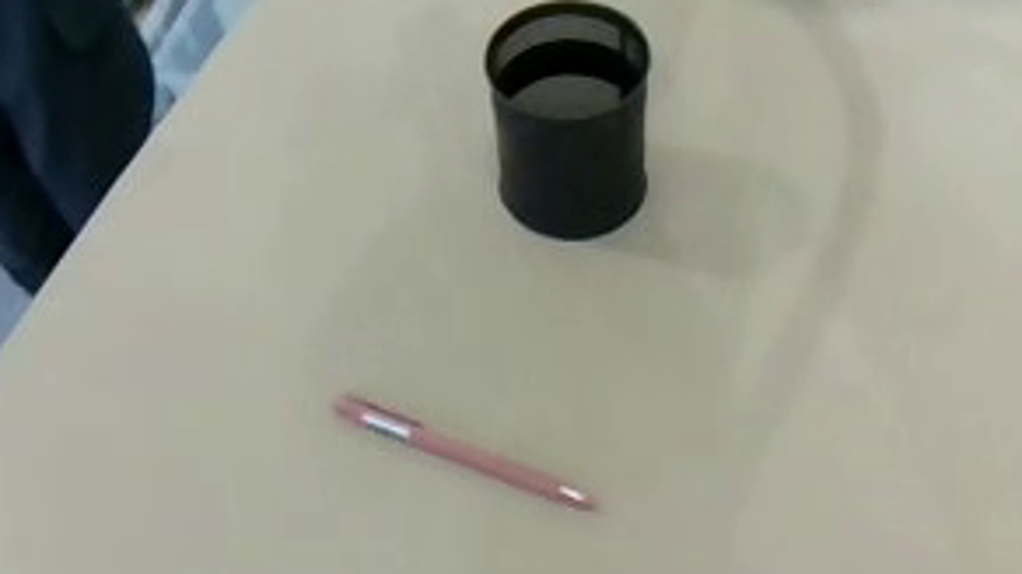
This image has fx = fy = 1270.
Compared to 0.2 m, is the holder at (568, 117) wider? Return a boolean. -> False
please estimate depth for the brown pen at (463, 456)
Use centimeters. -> The depth is 62.7 cm.
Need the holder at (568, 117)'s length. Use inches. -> Probably 5.0 in.
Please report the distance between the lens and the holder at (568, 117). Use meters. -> It's about 0.586 m away.
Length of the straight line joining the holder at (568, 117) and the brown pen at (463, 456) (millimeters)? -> Estimated: 174 mm.
